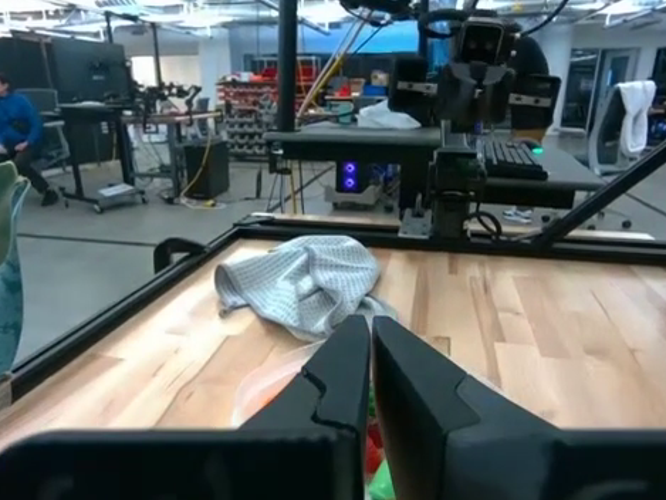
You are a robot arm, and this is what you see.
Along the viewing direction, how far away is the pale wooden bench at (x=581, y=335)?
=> 51.1 cm
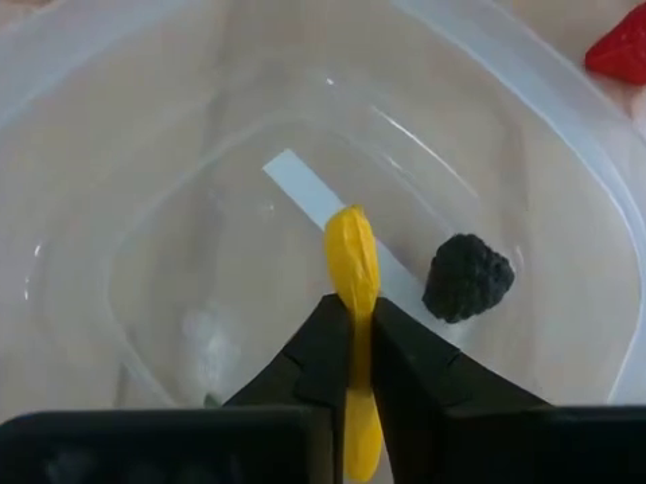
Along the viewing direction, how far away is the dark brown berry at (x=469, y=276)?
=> 12.5 cm
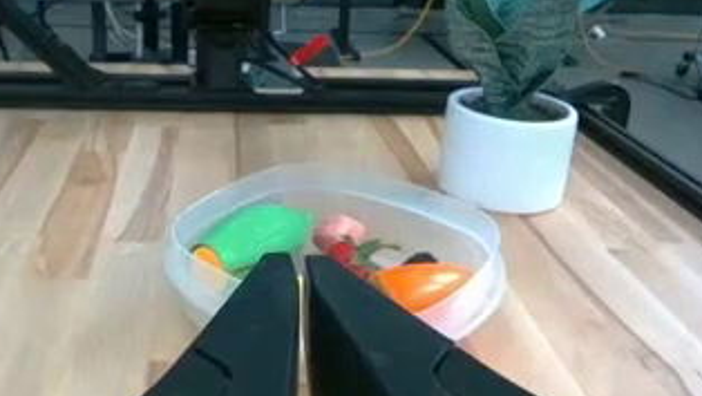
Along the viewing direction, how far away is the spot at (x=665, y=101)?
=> 377.4 cm
